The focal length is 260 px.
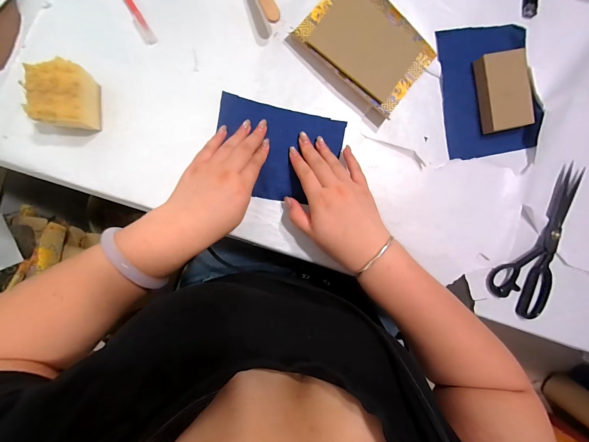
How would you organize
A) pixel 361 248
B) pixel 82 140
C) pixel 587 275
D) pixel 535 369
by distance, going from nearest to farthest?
pixel 361 248
pixel 82 140
pixel 587 275
pixel 535 369

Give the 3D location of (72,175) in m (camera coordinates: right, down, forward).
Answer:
(-0.284, -0.059, 0.337)

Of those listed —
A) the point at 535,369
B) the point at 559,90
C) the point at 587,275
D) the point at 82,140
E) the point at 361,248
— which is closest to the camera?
the point at 361,248

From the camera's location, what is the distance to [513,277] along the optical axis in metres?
0.406

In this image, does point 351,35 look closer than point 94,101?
No

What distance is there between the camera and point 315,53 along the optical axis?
365mm

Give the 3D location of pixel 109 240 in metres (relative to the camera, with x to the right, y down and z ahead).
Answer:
(-0.190, 0.020, 0.270)

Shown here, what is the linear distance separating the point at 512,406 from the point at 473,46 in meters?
0.462

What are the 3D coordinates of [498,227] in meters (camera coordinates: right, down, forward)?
(0.313, 0.009, 0.405)

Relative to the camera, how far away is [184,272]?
547mm

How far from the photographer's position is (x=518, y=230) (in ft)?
1.334

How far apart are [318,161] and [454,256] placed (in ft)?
0.858

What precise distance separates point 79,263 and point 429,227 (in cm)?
44.3

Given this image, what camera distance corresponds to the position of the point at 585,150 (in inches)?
16.09

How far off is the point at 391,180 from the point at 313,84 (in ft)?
0.578

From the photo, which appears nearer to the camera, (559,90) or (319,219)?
(319,219)

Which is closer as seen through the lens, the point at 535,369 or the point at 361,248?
the point at 361,248

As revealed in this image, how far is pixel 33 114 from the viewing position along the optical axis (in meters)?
0.290

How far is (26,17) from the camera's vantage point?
32.2 cm

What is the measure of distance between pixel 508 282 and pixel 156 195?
538 mm

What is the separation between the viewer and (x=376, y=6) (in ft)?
1.180

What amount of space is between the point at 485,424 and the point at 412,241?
218 mm

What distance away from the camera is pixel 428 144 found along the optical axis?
0.390 m
